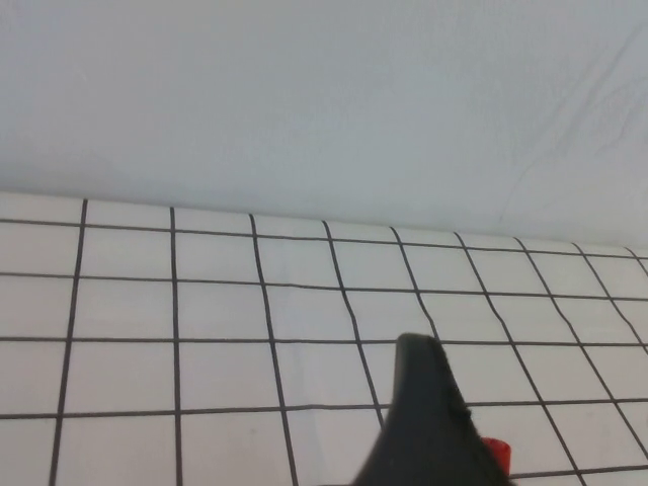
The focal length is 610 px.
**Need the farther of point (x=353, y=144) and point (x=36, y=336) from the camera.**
point (x=353, y=144)

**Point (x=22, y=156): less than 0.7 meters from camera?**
yes

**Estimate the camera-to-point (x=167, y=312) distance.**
approximately 0.321 meters

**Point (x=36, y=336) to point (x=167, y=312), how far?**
approximately 0.062 meters

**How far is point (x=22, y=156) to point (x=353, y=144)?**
approximately 0.190 meters

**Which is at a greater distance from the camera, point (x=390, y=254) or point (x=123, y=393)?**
point (x=390, y=254)

